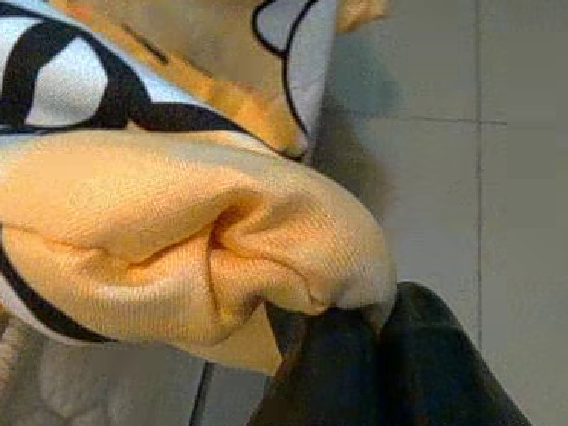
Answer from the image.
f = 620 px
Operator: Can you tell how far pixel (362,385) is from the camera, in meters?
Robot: Approximately 0.068 meters.
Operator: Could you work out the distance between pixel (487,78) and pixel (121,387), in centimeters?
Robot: Looks like 90.5 centimeters.
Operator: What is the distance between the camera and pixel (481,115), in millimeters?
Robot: Somewhere near 999 millimeters.
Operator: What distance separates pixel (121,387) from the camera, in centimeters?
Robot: It's 31.5 centimeters away.
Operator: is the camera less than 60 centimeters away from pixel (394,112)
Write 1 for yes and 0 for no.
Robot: 0
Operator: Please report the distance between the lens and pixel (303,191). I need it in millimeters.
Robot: 75 millimeters, roughly.
